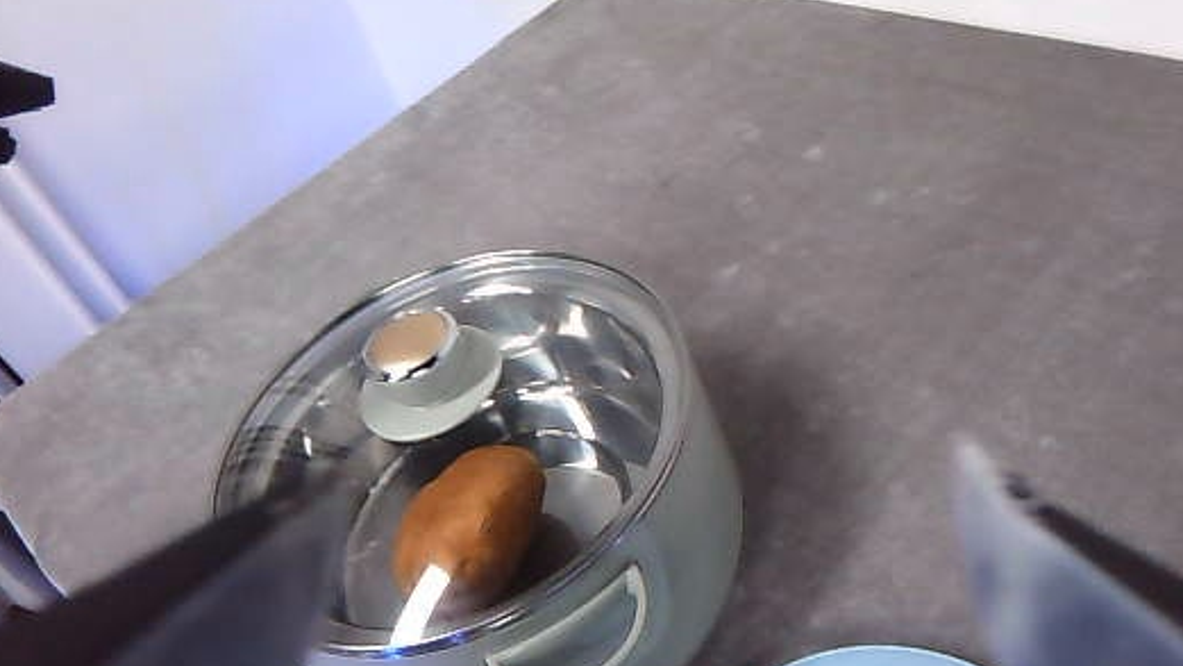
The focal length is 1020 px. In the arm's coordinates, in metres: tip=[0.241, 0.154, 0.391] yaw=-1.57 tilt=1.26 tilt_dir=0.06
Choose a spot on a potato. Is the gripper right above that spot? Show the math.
Potato: pixel (468, 526)
Going straight down, the gripper lands: below the picture
Offset right in the picture ~ -0.141 m
Offset up in the picture ~ 0.222 m
Picture right, in the arm's axes = (cos(yaw), sin(yaw)) = (cos(-1.57), sin(-1.57)) = (0.001, -1.000)
Picture up, in the arm's axes = (-sin(yaw), cos(yaw)) = (1.000, 0.001)
Move = offset right * picture right + offset up * picture up = -0.141 * (0.001, -1.000) + 0.222 * (1.000, 0.001) = (0.222, 0.141) m
New position = tip + move = (0.241, 0.154) + (0.222, 0.141) = (0.463, 0.295) m
Distance to move = sqrt(0.222**2 + 0.141**2) = 0.263 m
Lined up (within 0.02 m)? 0.263 >= 0.02, so no
